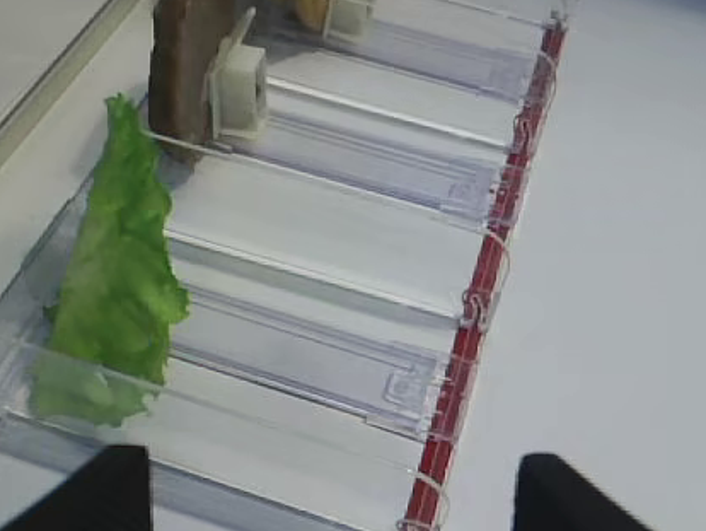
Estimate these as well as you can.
<question>Determine whether the gripper is lined up with the lettuce at (x=121, y=294) to a tolerance of 4 cm. Return a boolean.</question>
<answer>false</answer>
<question>Ignoring left-right and up-down, how far ahead of the fingers along the gripper's axis is the lettuce at (x=121, y=294)?</question>
<answer>15.2 cm</answer>
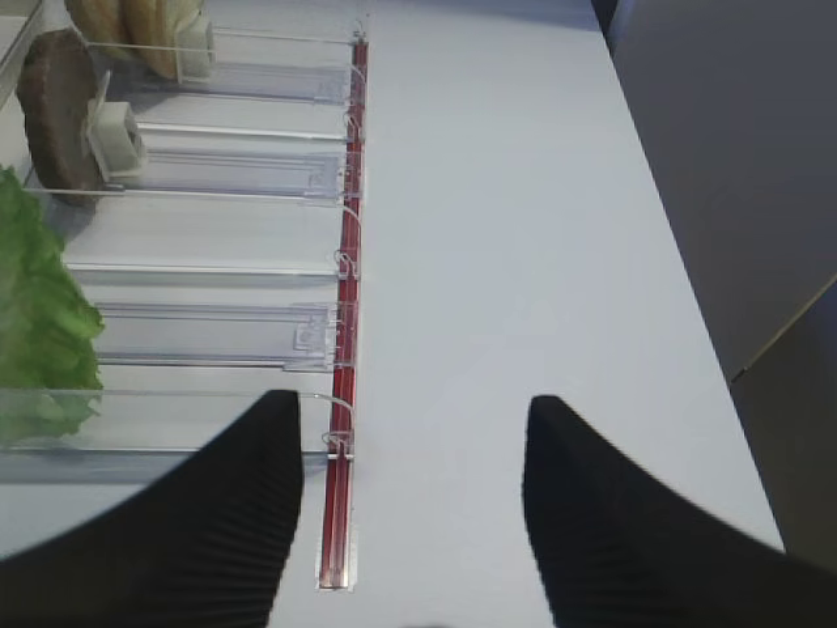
<question>Ignoring left-right and up-down, how far ahead of the fingers along the gripper's axis is the lettuce?</question>
<answer>12.4 cm</answer>
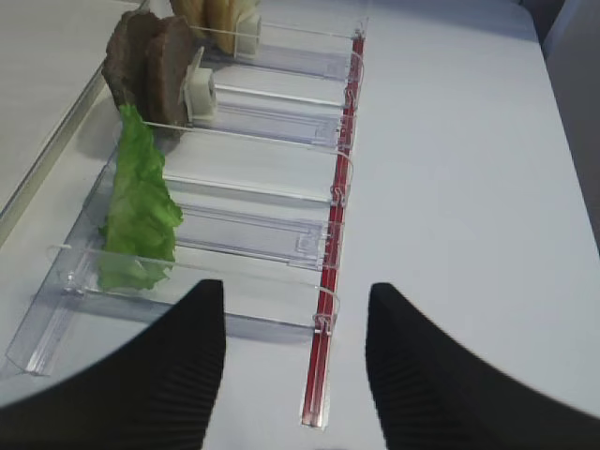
<question>Ignoring left-right and up-down, how far ahead of the fingers along the gripper's axis is the lettuce?</question>
<answer>14.4 cm</answer>
